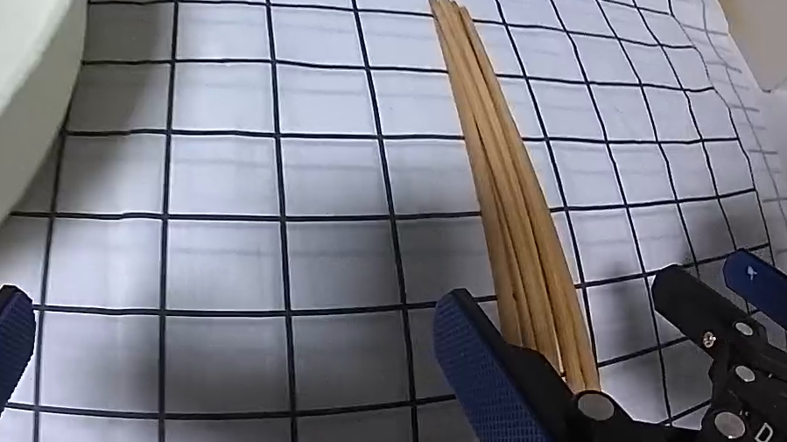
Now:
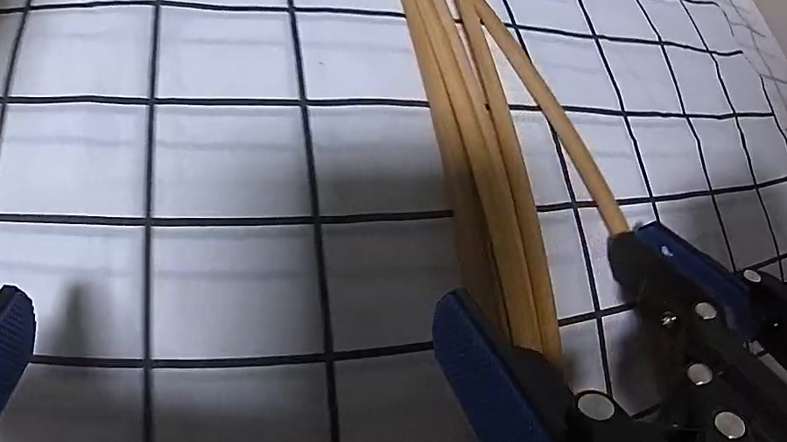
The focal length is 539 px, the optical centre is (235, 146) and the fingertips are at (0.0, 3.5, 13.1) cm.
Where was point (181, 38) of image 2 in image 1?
[291, 89]
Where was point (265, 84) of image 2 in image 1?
[353, 123]
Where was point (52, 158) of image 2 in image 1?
[212, 175]
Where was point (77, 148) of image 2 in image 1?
[229, 168]
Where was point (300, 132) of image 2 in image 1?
[379, 158]
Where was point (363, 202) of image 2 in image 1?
[424, 207]
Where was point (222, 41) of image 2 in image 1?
[320, 91]
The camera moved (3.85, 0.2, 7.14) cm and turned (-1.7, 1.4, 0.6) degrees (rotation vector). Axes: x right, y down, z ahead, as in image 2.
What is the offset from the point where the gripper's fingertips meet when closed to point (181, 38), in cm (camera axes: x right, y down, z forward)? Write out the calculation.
In image 1: (291, 89)
Lens distortion: small
Without the rotation = (291, 89) rotated by (1.7, -1.4, -0.6) degrees = (277, 72)
Shift in x = 277 - 181 = 96 px
Pixels from centre = 277 - 235 = 42 px
Depth = (focal length · move right - pixels from centre · move ahead) / shift = (539 · 3.85 - 42 · 7.14) / 96 = (2075.15 - 299.88) / 96 = 1775.27 / 96 = 18.5 cm
Right of the camera = (x - centre x) · depth / focal length = (181 - 235) · 18.5 / 539 = -1.9 cm
Down from the camera = (y - centre y) · depth / focal length = (38 - 146) · 18.5 / 539 = -3.7 cm
Offset = (right, down, depth) - fingertips = (-1.9, -3.7, 18.5) - (0.0, 3.5, 13.1) = (-1.9, -7.2, 5.4) cm
Between the fingers? no
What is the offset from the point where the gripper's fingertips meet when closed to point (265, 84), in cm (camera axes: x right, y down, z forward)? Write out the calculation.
In image 1: (353, 123)
Lens distortion: small
Without the rotation = (353, 123) rotated by (1.7, -1.4, -0.6) degrees = (339, 106)
Shift in x = 339 - 265 = 74 px
Pixels from centre = 339 - 235 = 104 px
Depth = (focal length · move right - pixels from centre · move ahead) / shift = (539 · 3.85 - 104 · 7.14) / 74 = (2075.15 - 742.56) / 74 = 1332.59 / 74 = 18.0 cm
Right of the camera = (x - centre x) · depth / focal length = (265 - 235) · 18.0 / 539 = 1.0 cm
Down from the camera = (y - centre y) · depth / focal length = (84 - 146) · 18.0 / 539 = -2.1 cm
Offset = (right, down, depth) - fingertips = (1.0, -2.1, 18.0) - (0.0, 3.5, 13.1) = (1.0, -5.6, 4.9) cm
Between the fingers? no
